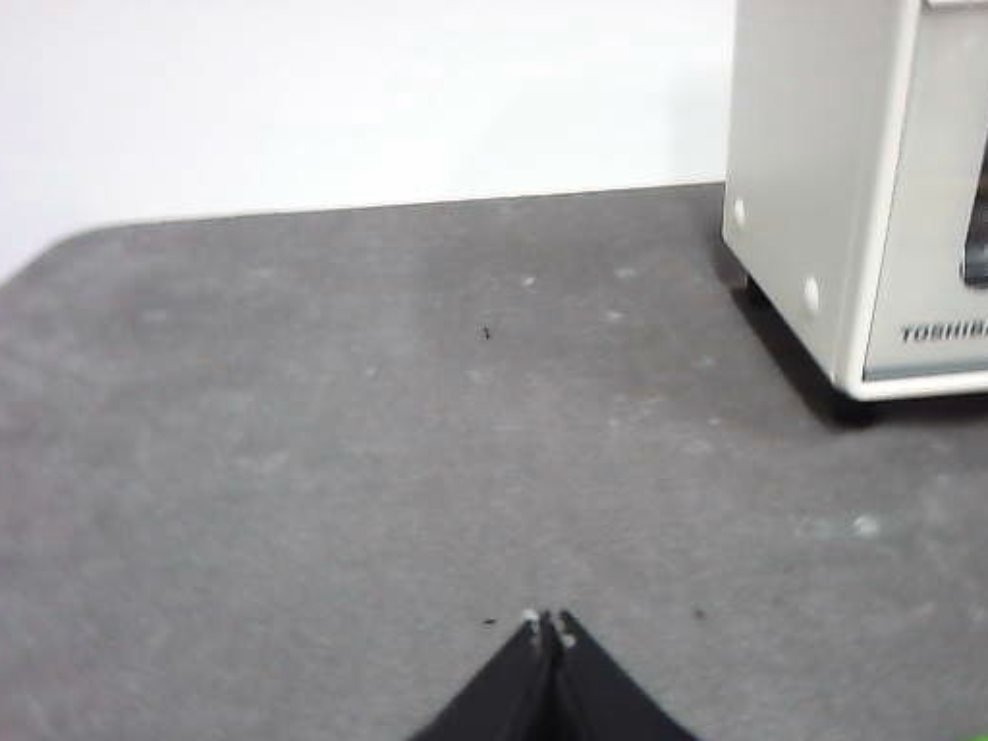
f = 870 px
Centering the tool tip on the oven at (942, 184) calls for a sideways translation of 14.6 centimeters to the right.
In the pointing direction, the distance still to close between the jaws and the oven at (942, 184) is 24.2 centimeters.
